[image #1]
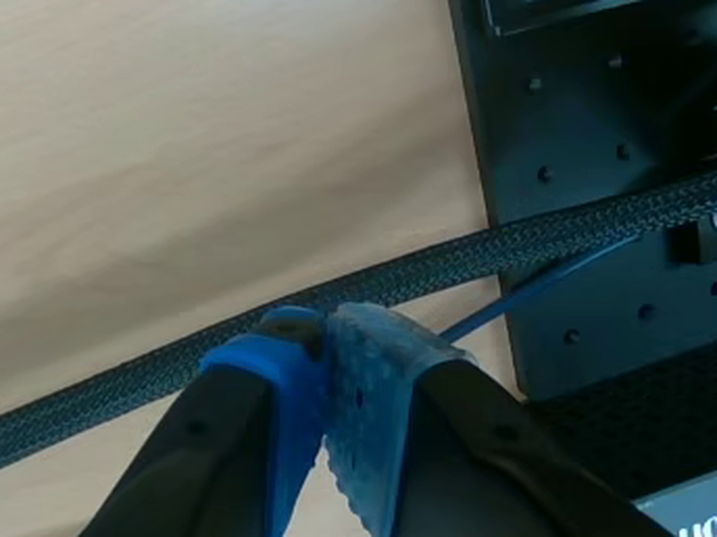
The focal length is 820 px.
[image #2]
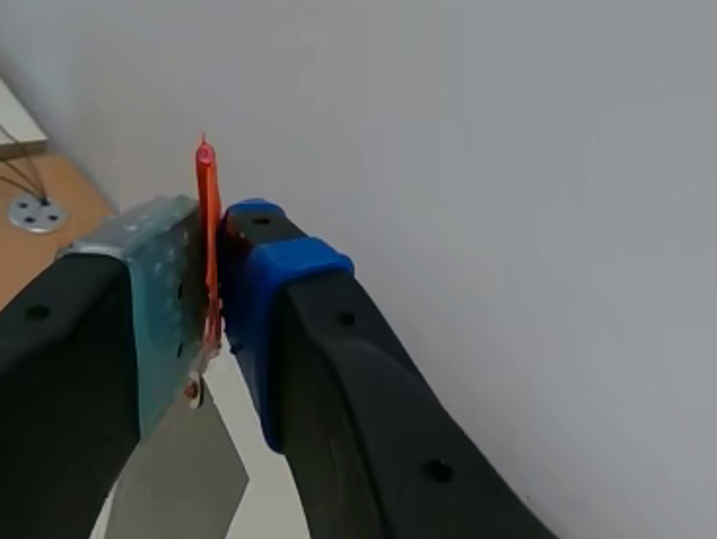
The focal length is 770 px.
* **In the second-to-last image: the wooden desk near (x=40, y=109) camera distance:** 24.0 centimetres
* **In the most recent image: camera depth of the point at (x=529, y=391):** 65.6 centimetres
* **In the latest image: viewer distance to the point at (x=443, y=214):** 66.7 centimetres
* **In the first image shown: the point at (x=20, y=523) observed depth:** 25.9 centimetres
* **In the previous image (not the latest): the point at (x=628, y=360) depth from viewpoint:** 31.3 centimetres
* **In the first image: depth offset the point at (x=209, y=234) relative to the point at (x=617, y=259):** -4.0 centimetres
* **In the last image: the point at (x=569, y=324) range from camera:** 61.7 centimetres
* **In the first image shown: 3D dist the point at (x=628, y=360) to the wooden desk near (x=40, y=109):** 22.3 centimetres
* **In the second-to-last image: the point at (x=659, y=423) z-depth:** 27.9 centimetres
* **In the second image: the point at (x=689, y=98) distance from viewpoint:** 51.7 centimetres
